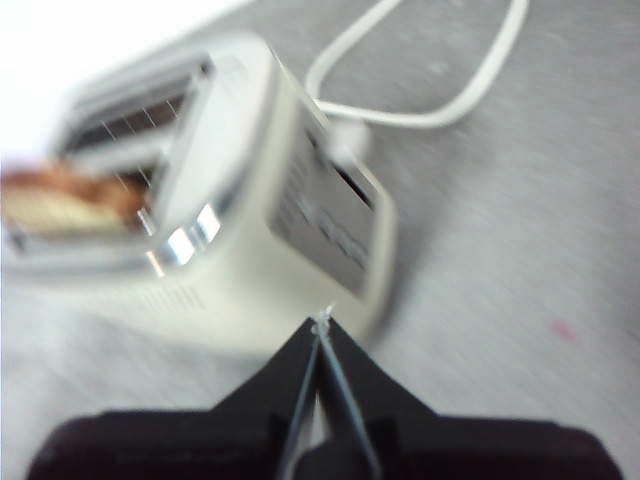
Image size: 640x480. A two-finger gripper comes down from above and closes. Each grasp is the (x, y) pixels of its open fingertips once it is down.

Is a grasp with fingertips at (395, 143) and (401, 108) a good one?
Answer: Yes

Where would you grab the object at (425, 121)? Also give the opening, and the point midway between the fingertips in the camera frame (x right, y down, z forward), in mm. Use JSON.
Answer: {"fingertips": [[394, 140], [404, 109]], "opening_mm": 34, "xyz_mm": [66, -105, 415]}

